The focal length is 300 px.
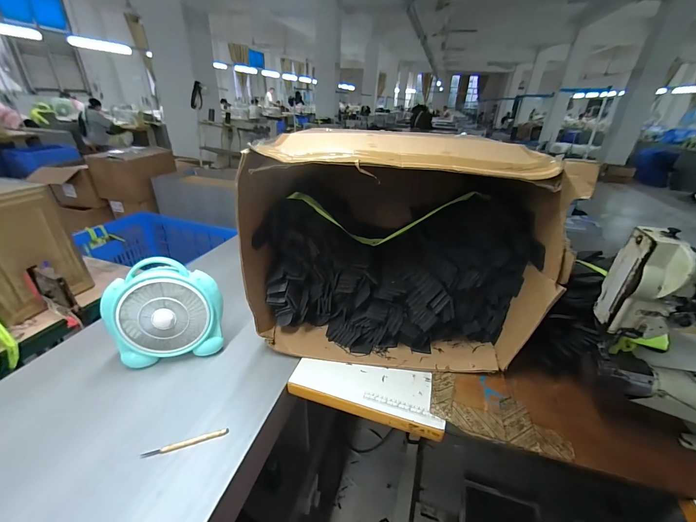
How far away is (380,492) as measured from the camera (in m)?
1.126

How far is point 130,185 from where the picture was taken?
205.0 centimetres

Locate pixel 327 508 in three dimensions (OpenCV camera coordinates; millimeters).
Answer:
(-73, 883, 1066)

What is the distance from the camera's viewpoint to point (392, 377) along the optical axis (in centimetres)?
70.1

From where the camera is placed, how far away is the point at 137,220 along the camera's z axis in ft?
6.271

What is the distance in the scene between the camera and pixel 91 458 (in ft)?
1.774

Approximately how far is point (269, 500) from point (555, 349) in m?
0.869

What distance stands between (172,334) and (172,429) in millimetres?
209

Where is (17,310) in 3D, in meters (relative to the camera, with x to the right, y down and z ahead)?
(-0.866, 0.131, 0.784)

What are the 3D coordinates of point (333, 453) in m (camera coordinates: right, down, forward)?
(-0.055, 0.750, 1.163)

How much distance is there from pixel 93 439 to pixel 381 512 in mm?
965

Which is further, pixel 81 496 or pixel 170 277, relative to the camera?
pixel 170 277

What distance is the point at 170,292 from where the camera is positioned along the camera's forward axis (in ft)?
2.214

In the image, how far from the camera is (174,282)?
66.8 centimetres

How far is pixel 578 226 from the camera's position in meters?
1.614

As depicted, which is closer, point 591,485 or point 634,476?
point 634,476

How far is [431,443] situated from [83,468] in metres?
1.173

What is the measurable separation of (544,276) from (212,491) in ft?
2.425

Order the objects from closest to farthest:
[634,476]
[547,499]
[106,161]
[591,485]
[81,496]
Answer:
1. [81,496]
2. [634,476]
3. [547,499]
4. [591,485]
5. [106,161]

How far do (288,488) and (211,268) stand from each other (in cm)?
78.3

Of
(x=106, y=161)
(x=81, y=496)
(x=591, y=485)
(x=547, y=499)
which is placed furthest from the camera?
(x=106, y=161)

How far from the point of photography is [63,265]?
2.863 ft

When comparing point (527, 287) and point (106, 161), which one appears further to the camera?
point (106, 161)
